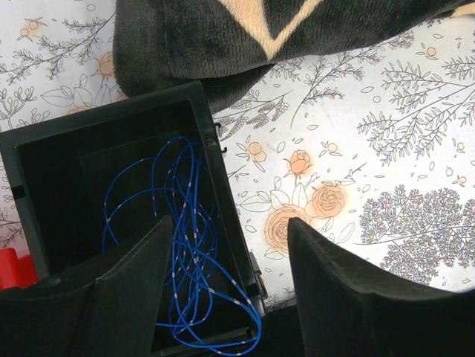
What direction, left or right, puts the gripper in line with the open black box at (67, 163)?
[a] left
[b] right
a
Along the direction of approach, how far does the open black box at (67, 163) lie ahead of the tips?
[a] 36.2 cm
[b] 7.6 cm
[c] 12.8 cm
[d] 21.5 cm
b
